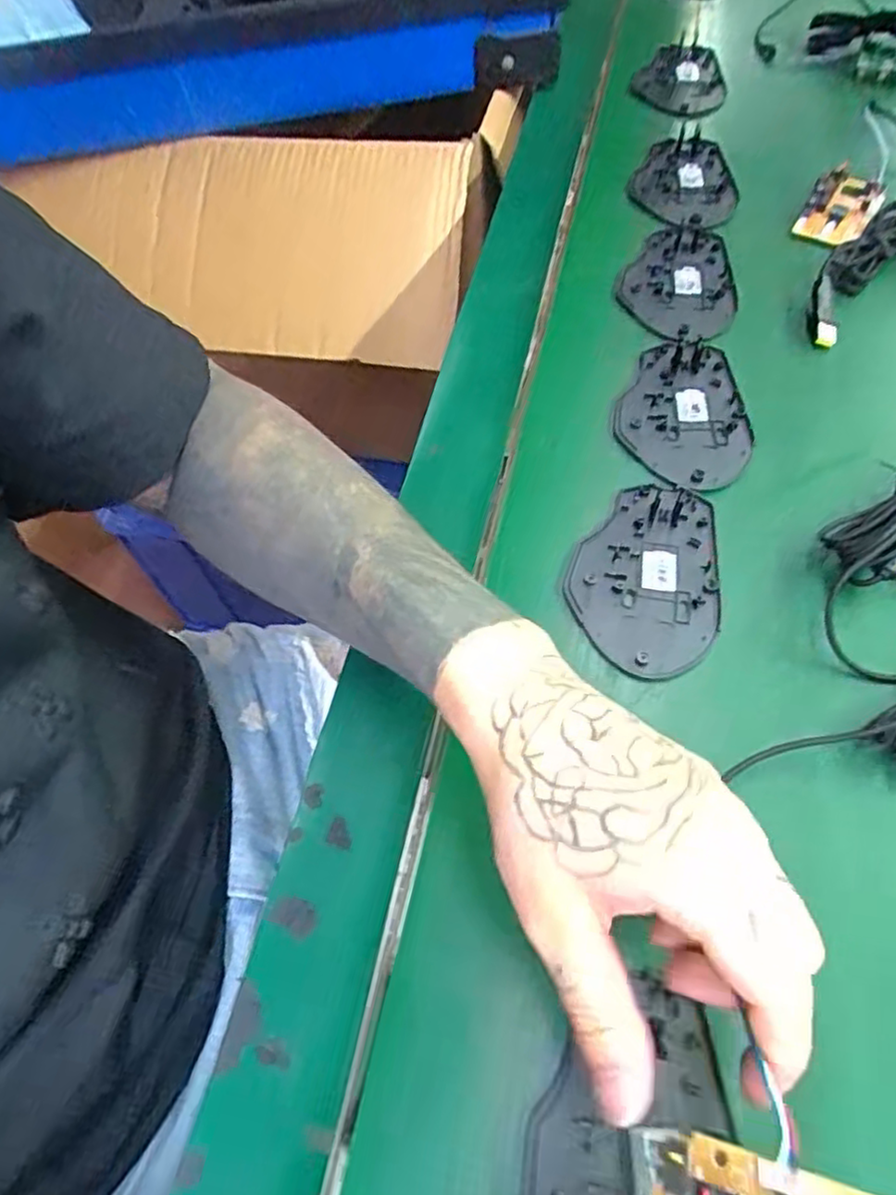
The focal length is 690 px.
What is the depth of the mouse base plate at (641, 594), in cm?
35.0
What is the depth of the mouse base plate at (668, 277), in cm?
46.2
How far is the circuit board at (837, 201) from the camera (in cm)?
49.0
